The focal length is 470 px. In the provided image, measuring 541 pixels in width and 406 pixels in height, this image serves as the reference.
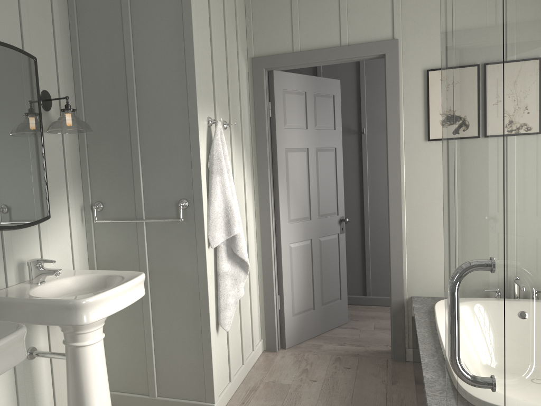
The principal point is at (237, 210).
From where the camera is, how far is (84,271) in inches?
97.2

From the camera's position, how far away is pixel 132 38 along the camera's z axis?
2.57 metres

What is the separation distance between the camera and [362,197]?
453cm

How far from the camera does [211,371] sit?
2.61 m

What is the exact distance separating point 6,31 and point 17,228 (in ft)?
3.08

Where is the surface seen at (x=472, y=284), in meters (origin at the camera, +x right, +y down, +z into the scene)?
(0.51, 0.16, 1.01)

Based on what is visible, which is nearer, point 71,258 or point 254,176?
point 71,258

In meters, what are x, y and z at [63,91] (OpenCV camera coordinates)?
(-0.97, -0.66, 2.59)

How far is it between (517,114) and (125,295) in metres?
1.84

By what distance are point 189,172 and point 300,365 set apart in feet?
5.44

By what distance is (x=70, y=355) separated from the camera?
2.16 m

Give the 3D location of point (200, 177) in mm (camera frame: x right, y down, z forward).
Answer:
(-201, -175, 2515)

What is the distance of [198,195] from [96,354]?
942mm

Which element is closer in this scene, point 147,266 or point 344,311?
point 147,266

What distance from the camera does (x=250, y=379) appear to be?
3102 millimetres

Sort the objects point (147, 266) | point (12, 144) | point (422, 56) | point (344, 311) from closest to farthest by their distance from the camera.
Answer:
1. point (12, 144)
2. point (147, 266)
3. point (422, 56)
4. point (344, 311)

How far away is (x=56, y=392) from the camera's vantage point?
2.48 metres

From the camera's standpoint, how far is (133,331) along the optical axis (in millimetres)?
2748

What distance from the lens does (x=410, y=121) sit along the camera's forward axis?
3.12 metres

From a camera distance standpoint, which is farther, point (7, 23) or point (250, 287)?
point (250, 287)

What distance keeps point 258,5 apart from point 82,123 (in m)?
1.70

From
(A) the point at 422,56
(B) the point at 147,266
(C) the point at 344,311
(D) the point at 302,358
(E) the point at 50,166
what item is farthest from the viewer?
(C) the point at 344,311

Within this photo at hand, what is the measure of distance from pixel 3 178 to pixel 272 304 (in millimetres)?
2089
